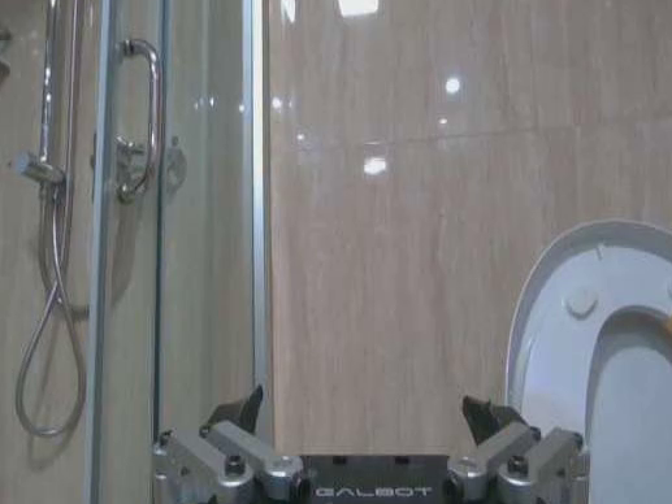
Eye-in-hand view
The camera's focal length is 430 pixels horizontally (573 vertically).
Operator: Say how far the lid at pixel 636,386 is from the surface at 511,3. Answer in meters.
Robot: Roughly 0.661 m
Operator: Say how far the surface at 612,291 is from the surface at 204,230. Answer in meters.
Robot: Roughly 0.607 m
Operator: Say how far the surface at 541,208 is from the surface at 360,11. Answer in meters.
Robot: Roughly 0.515 m
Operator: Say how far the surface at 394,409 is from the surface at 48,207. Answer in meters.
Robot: Roughly 0.790 m
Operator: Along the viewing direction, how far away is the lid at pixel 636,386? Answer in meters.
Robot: Roughly 0.553 m
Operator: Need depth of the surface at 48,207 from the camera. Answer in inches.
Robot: Roughly 35.7 in
